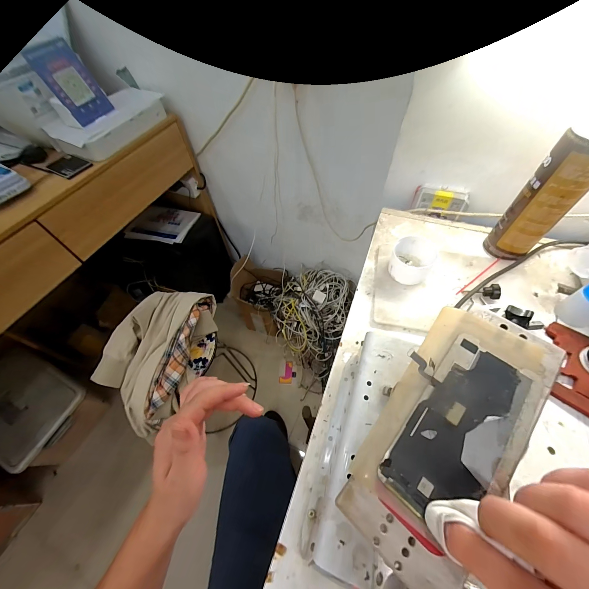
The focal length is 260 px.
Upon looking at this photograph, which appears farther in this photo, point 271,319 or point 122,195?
point 271,319

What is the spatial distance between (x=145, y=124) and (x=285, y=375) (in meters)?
0.95

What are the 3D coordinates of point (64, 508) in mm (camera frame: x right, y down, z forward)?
(-827, 770, 936)

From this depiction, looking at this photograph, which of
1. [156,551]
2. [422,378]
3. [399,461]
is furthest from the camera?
[156,551]

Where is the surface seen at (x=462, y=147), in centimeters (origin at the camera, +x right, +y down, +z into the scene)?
(28.4, -24.9, 44.0)

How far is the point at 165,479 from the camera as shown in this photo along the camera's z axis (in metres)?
0.22

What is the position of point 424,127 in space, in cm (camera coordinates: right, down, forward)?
(21.9, -28.1, 43.8)

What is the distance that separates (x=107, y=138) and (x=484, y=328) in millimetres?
872

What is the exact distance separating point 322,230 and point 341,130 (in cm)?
31.4

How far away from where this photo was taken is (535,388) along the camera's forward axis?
0.20m

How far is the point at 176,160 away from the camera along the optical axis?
0.83 meters

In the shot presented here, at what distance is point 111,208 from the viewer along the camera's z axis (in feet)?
2.29

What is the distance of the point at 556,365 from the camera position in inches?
8.04

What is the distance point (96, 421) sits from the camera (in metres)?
1.01

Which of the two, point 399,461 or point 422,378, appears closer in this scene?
point 399,461

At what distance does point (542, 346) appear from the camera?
214mm

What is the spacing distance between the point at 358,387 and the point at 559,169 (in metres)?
0.37

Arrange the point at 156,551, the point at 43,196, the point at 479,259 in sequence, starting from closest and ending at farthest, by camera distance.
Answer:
the point at 156,551
the point at 479,259
the point at 43,196

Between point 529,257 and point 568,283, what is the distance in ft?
0.22

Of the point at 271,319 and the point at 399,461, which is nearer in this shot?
the point at 399,461

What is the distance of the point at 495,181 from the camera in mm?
452

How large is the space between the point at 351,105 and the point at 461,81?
0.32m

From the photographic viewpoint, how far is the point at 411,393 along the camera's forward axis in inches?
7.97
